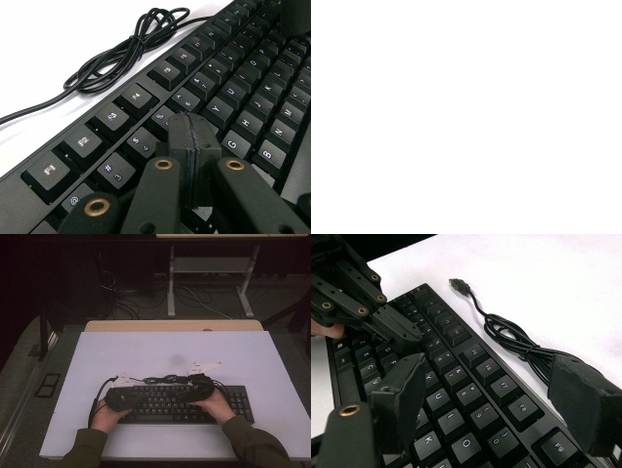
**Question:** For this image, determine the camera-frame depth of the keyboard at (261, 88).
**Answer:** Around 0.137 m

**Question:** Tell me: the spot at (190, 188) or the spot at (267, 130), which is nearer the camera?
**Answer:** The spot at (190, 188)

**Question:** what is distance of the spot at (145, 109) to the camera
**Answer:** Around 0.118 m

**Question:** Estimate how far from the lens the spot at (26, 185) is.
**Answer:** Around 0.093 m

